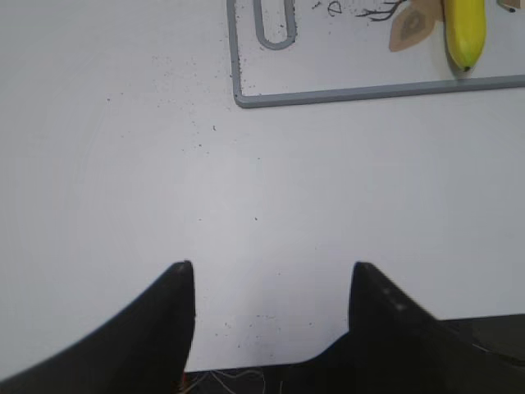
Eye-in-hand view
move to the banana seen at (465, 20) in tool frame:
17.8 cm to the right; 8.4 cm up; 29.6 cm forward
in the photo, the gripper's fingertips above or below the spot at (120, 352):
above
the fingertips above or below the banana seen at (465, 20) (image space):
below
